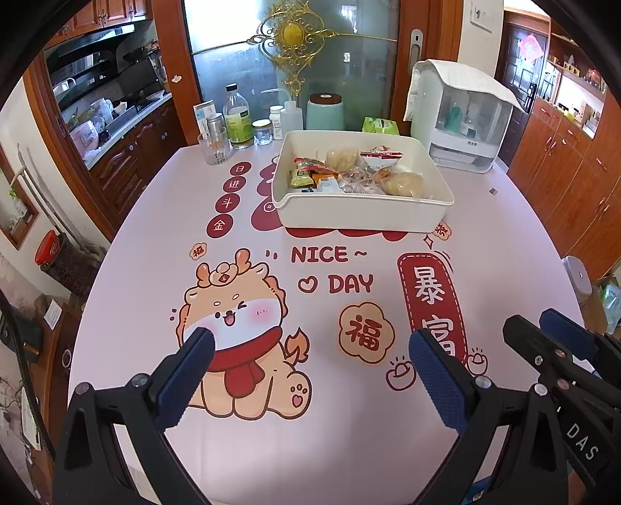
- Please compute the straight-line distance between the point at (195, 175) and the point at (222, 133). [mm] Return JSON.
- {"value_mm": 149}
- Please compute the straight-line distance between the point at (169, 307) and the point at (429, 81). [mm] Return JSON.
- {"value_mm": 751}
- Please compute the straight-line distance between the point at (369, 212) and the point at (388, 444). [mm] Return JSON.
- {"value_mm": 346}
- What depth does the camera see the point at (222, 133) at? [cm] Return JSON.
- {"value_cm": 57.6}
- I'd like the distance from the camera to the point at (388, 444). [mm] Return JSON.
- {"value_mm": 225}
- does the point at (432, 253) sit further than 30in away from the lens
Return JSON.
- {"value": false}
